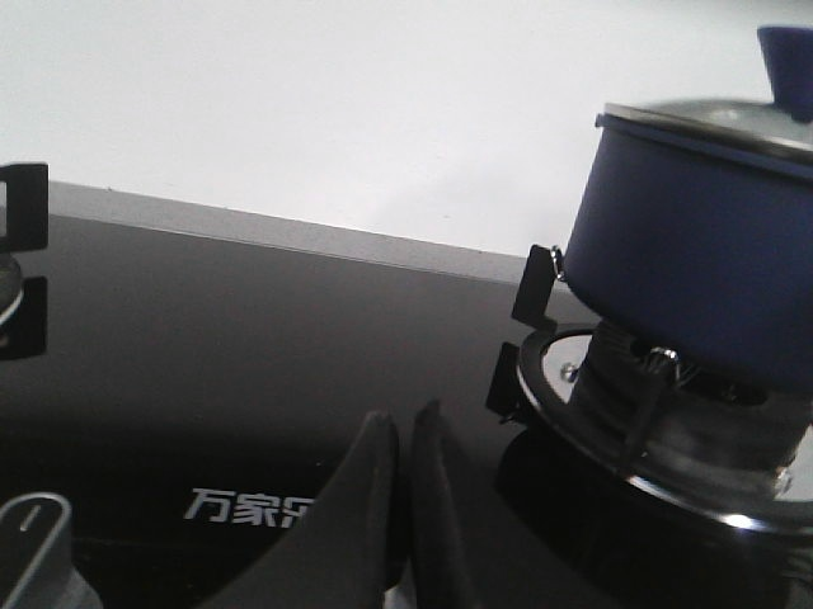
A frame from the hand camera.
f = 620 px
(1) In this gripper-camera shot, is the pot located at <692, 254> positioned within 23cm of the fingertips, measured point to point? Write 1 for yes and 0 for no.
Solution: 1
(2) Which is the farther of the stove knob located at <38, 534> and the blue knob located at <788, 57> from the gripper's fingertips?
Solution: the blue knob
